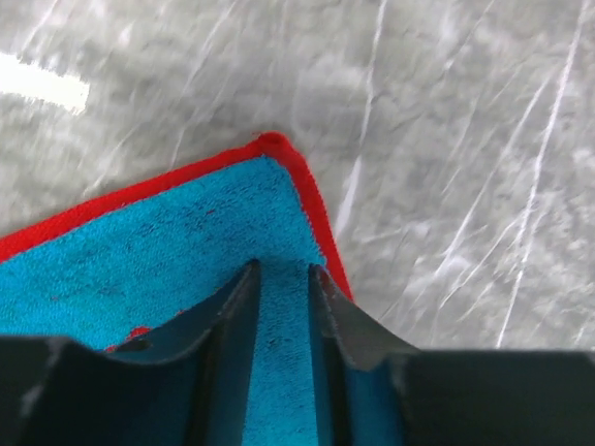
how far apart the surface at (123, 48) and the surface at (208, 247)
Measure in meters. roughly 0.068 m
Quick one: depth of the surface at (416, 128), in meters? About 0.162 m.
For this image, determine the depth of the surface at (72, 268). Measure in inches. Roughly 5.0 in.
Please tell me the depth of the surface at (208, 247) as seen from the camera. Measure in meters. I'd say 0.142 m.
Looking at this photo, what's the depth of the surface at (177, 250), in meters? Approximately 0.138 m.
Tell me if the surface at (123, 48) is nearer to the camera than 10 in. Yes
